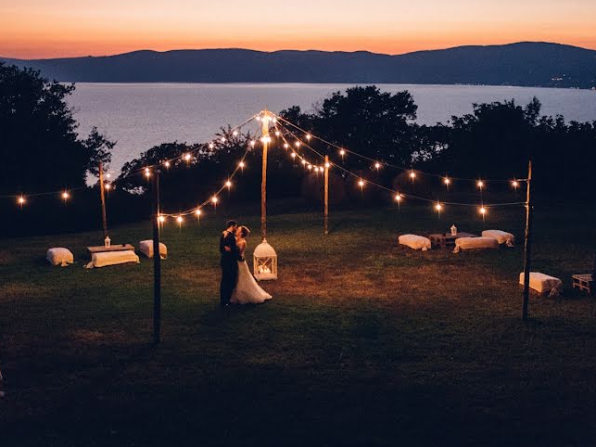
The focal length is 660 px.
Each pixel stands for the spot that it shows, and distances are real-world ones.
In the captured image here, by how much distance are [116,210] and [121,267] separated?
19.1 m

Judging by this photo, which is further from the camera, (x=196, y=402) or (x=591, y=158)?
(x=591, y=158)

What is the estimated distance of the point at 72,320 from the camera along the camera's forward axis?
1325 cm

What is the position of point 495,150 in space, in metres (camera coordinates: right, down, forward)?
(12.60, -4.64, 42.11)

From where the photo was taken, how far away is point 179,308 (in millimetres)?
14079

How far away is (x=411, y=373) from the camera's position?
10.3 m

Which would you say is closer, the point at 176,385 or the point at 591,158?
the point at 176,385

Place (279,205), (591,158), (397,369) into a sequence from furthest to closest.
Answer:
(591,158), (279,205), (397,369)

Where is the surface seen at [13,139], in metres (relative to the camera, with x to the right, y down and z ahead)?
(-16.59, -4.89, 38.55)

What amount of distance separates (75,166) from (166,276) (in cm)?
2558

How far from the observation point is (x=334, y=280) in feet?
54.7

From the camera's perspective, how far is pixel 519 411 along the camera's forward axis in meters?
8.85

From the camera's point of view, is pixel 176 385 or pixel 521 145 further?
pixel 521 145

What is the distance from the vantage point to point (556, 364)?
1068cm

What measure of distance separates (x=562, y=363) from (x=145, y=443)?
677 cm

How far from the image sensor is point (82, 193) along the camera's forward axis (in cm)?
3738

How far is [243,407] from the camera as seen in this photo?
8955 millimetres

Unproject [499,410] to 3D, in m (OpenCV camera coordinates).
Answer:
(2.71, 2.51, 8.87)

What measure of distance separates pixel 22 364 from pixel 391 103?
117 feet

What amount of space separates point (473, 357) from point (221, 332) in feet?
15.1

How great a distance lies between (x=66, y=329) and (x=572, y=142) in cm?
3595

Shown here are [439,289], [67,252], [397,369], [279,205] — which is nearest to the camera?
[397,369]

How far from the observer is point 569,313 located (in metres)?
13.6
